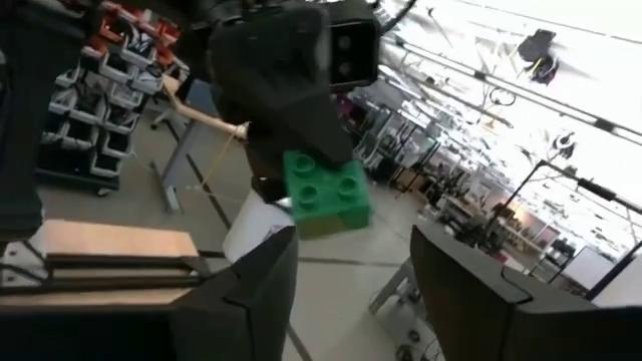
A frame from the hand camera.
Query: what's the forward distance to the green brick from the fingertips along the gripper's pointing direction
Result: 0.023 m
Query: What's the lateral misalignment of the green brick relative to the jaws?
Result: left: 0.009 m
